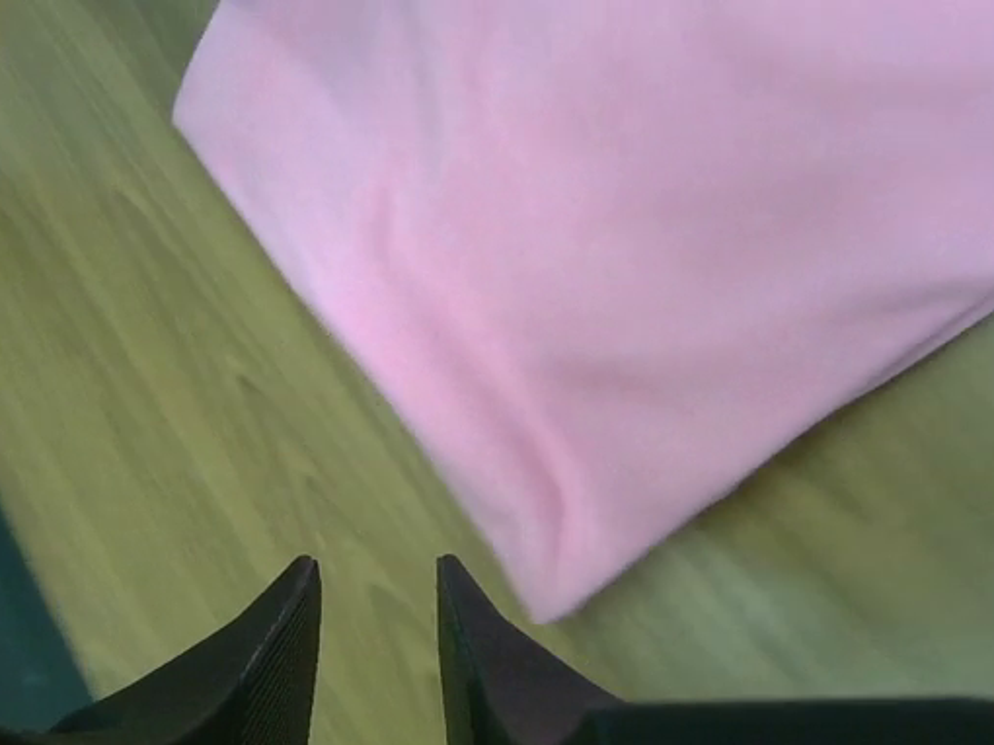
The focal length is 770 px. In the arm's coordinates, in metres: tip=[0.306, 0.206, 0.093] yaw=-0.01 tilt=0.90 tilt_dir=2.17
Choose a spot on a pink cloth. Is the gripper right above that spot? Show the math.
Pink cloth: at (618, 238)
Spot straight below the gripper: (552, 502)
Offset right in the picture ≈ 0.017 m
Offset up in the picture ≈ 0.068 m
Picture right, in the arm's axes = (cos(yaw), sin(yaw)) = (cos(-0.01), sin(-0.01)) = (1.000, -0.010)
Picture up, in the arm's axes = (-sin(yaw), cos(yaw)) = (0.010, 1.000)
Move = offset right × picture right + offset up × picture up = 0.017 × (1.000, -0.010) + 0.068 × (0.010, 1.000) = (0.018, 0.068) m
Goal = tip + move = (0.306, 0.206) + (0.018, 0.068) = (0.324, 0.274) m
Distance to move = √(0.018² + 0.068²) = 0.070 m
Lined up (within 0.02 m)? 0.070 ≥ 0.02, so no
